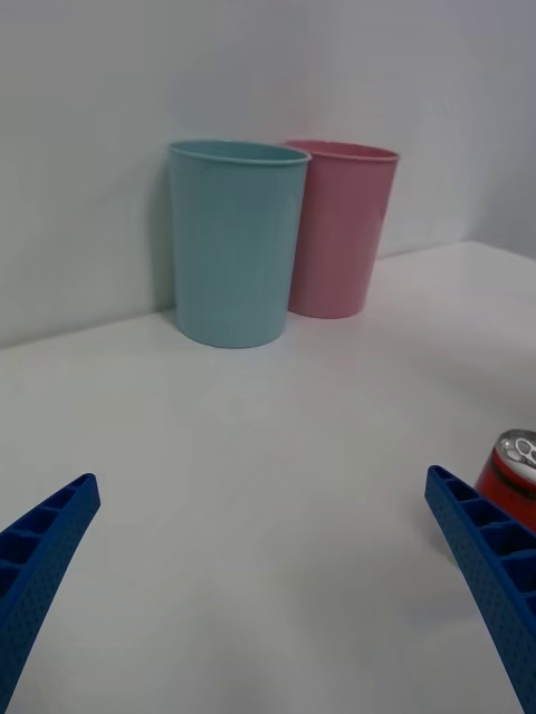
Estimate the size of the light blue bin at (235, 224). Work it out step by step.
Physical size ≈ 26.5 cm
Edges: (222, 346), (240, 143)
Apparent size = sqrt((240 - 222)^2 + (346 - 143)^2) = 204 px
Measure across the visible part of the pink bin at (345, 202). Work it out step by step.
Physical size ≈ 26.5 cm
Edges: (342, 143), (342, 317)
Apparent size = 317 - 143 = 174 px
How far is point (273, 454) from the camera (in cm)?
40.2
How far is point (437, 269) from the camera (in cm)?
87.5
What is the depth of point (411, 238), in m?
0.938
